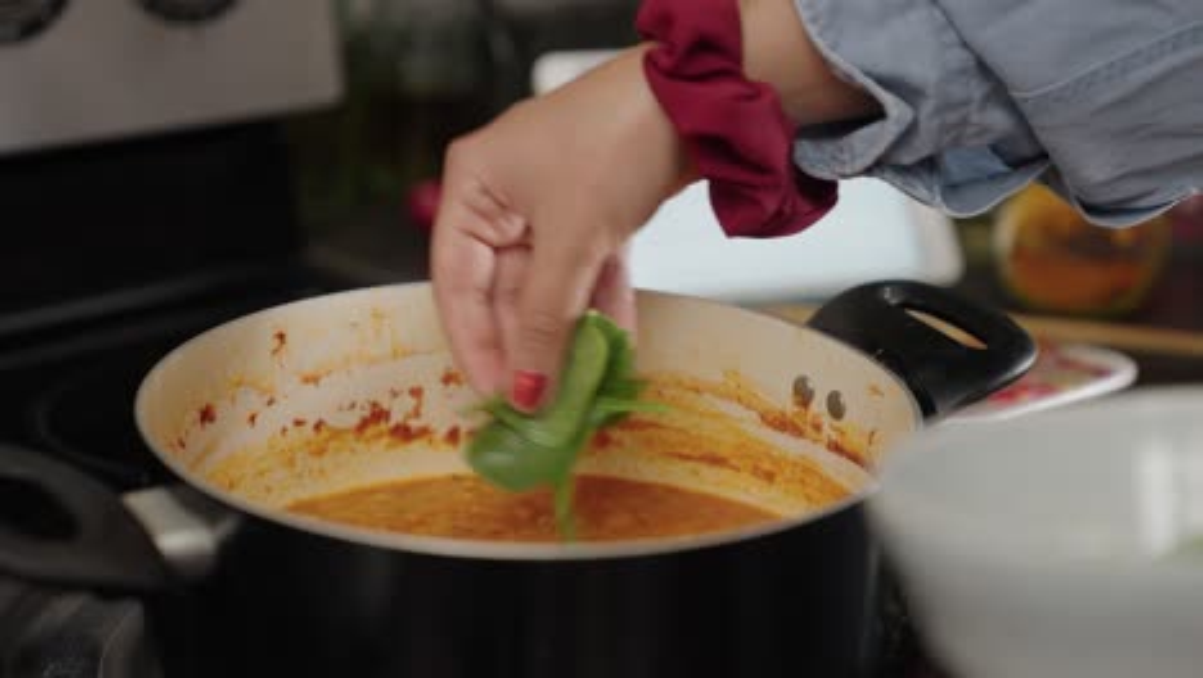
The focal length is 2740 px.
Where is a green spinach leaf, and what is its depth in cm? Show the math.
Position in the image: (561, 419)
Endpoints: (505, 486), (628, 337)
Span in the image = sqrt((628 - 505)^2 + (486 - 337)^2) = 193 px
True span: about 5.7 cm
Distance from the camera = focal length * true span / span in the image = 2740 * 5.7 / 193 = 80.9 cm
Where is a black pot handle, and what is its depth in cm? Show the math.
Position in the image: (929, 345)
Endpoints: (823, 306), (1026, 371)
Span in the image = sqrt((1026 - 823)^2 + (371 - 306)^2) = 213 px
True span: about 6.5 cm
Distance from the camera = focal length * true span / span in the image = 2740 * 6.5 / 213 = 83.6 cm
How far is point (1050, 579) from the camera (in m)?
0.53
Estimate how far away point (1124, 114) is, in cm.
74.3
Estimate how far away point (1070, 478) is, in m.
0.57
